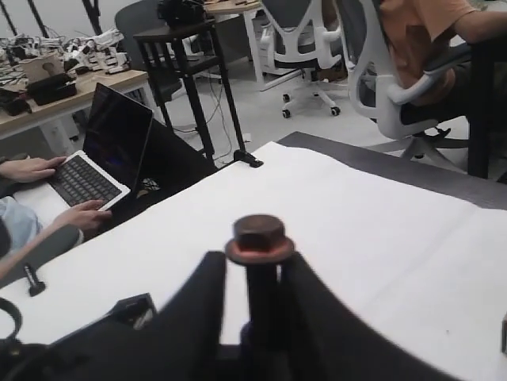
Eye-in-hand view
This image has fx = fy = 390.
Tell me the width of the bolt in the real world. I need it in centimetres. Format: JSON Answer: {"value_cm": 1.5}
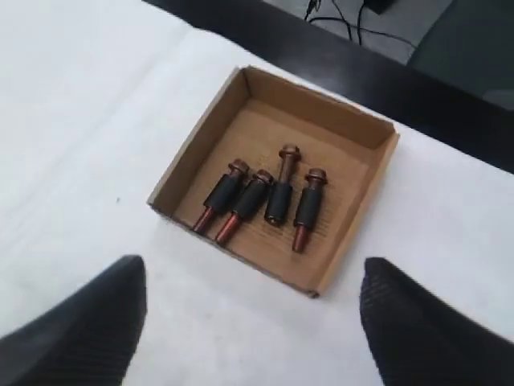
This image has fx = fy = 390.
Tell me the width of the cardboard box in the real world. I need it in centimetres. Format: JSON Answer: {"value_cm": 15.8}
